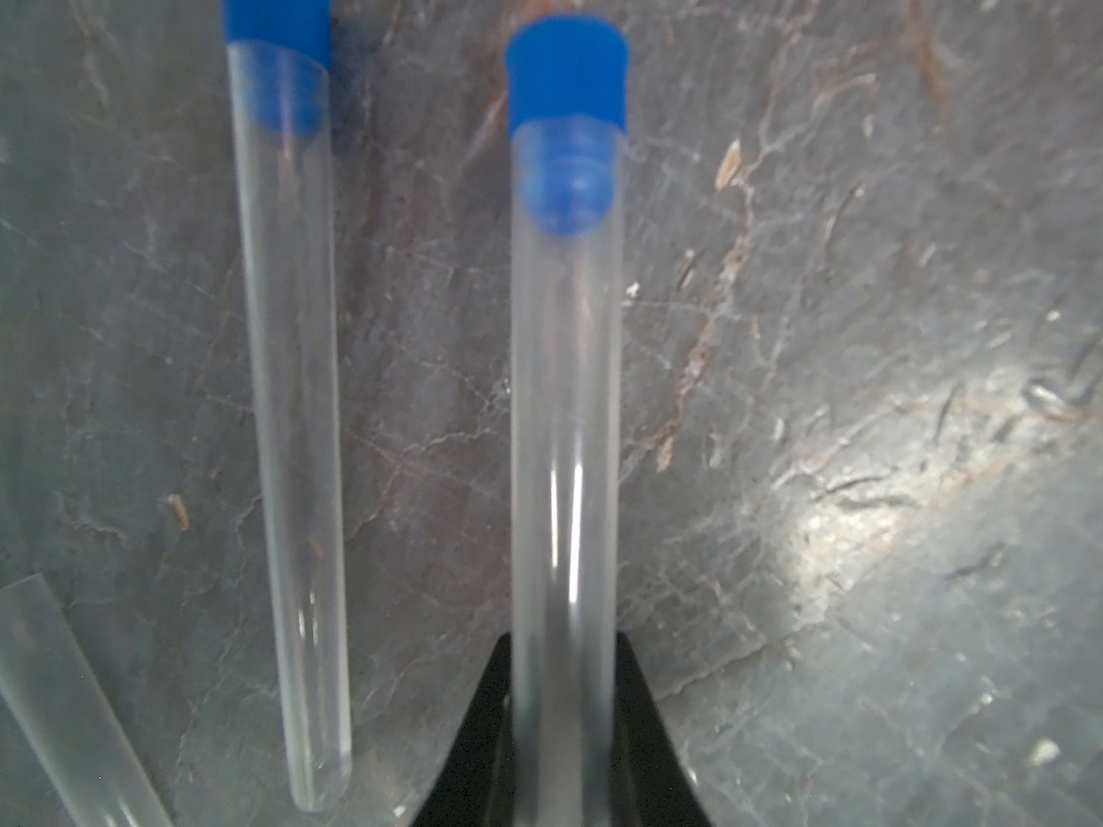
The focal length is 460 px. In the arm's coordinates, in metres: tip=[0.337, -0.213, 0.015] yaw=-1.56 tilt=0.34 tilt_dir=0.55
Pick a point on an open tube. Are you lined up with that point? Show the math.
Open tube: at (56, 702)
Spot straight below the gripper: (560, 662)
Gap right in the picture ~ -0.149 m
Gap up in the picture ~ -0.036 m
Picture right, in the arm's axes = (cos(yaw), sin(yaw)) = (cos(-1.56), sin(-1.56)) = (0.011, -1.000)
Picture up, in the arm's axes = (-sin(yaw), cos(yaw)) = (1.000, 0.011)
Move = gap right * picture right + gap up * picture up = -0.149 * (0.011, -1.000) + (-0.036) * (1.000, 0.011) = (-0.038, 0.149) m
Goal = tip + move = (0.337, -0.213) + (-0.038, 0.149) = (0.299, -0.064) m
Distance to move = sqrt((-0.038)**2 + 0.149**2) = 0.154 m
Lined up (within 0.02 m)? 0.154 >= 0.02, so no
